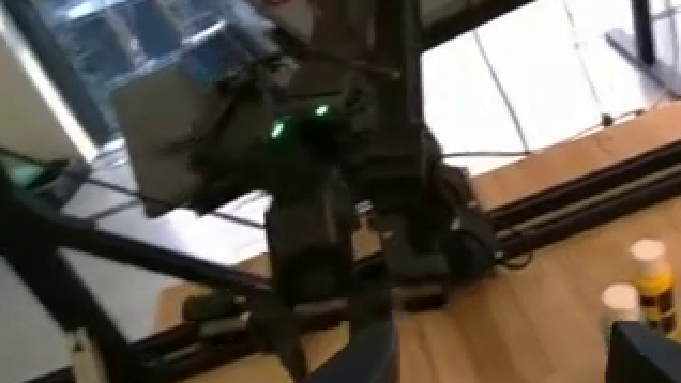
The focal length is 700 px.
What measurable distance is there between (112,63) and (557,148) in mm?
3240

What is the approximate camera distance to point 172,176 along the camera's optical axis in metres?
1.057

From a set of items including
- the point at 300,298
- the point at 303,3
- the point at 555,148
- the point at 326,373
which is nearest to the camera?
the point at 326,373

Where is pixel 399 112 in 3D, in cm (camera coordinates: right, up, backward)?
(5.9, 7.6, -67.7)

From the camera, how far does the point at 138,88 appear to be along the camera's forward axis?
1.448m

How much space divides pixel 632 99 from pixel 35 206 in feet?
7.569

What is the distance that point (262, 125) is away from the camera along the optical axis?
480 millimetres

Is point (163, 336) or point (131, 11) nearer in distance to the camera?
point (163, 336)

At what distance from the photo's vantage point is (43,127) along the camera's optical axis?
362.8 centimetres

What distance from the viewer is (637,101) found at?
2468mm

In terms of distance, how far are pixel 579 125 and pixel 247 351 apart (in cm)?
196.4

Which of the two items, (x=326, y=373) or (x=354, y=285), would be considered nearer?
(x=326, y=373)

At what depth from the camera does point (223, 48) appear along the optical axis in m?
1.415

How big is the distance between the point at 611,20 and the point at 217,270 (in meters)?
2.837

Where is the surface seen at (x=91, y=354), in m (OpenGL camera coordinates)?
(-0.245, -0.164, -0.729)

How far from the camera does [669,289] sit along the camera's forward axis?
541 mm

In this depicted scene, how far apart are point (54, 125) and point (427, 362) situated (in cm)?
334.0

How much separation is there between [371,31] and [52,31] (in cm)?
340.4

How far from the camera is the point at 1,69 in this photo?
136.93 inches

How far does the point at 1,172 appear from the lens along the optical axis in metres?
0.652

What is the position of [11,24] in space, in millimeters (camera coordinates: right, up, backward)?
(-1501, 769, -3517)

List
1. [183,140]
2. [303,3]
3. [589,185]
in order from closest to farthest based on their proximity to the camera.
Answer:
[589,185], [183,140], [303,3]

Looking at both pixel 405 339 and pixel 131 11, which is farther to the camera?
pixel 131 11
